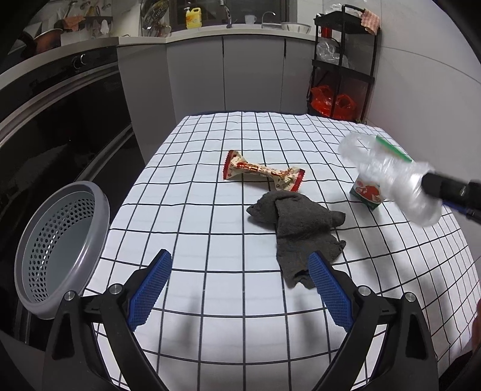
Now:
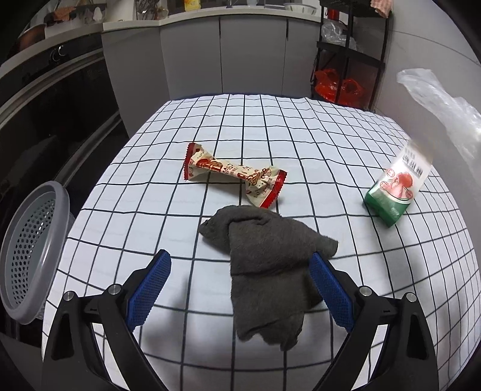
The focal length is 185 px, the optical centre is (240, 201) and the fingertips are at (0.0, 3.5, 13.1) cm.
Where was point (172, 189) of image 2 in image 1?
[213, 186]
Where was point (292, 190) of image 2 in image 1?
[306, 186]
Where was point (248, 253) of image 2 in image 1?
[290, 219]
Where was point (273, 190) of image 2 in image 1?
[295, 184]
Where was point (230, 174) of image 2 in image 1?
[265, 173]
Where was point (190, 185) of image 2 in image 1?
[228, 183]
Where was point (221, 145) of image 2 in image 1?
[246, 153]
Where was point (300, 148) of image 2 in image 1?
[308, 156]
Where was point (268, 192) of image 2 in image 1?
[292, 186]
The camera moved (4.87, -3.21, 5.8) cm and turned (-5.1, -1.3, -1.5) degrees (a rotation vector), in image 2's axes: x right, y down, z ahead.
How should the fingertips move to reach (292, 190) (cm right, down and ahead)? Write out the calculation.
In image 1: (306, 186)
Lens distortion: too large to triangulate
Depth by eye ≈ 20.3 cm
Right of the camera = (x - centre x) * depth / focal length = (292 - 240) * 20.3 / 185 = 5.7 cm
Down from the camera = (y - centre y) * depth / focal length = (190 - 201) * 20.3 / 185 = -1.2 cm
Offset = (right, down, depth) - fingertips = (5.7, -1.2, 20.3) - (0.0, 3.5, 13.1) = (5.7, -4.7, 7.2) cm
Is that point where the fingertips would close? no
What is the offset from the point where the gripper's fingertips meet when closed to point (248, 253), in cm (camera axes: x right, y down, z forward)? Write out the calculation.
In image 1: (290, 219)
Lens distortion: small
Without the rotation = (290, 219) rotated by (5.1, 1.3, 1.5) degrees = (294, 204)
Shift in y = 204 - 253 = -49 px
Pixels from centre = 204 - 201 = 3 px
Depth = (focal length * move down - pixels from centre * move ahead) / shift = (185 * (-3.21) - 3 * 5.8) / (-49) = (-593.85 - 17.4) / (-49) = -611.25 / (-49) = 12.5 cm
Right of the camera = (x - centre x) * depth / focal length = (248 - 240) * 12.5 / 185 = 0.5 cm
Down from the camera = (y - centre y) * depth / focal length = (253 - 201) * 12.5 / 185 = 3.5 cm
Offset = (right, down, depth) - fingertips = (0.5, 3.5, 12.5) - (0.0, 3.5, 13.1) = (0.5, 0.0, -0.6) cm
Is that point where the fingertips would close? yes
